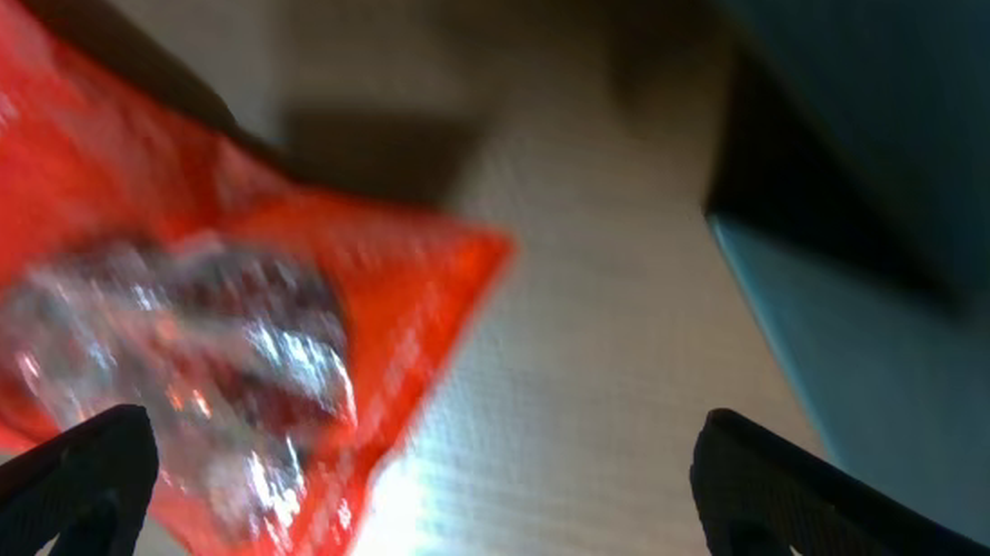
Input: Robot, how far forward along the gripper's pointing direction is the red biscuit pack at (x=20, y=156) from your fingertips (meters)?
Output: Approximately 0.055 meters.
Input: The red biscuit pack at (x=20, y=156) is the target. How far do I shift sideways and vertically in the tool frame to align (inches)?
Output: Move the gripper 3.5 inches to the left and 1.2 inches up.
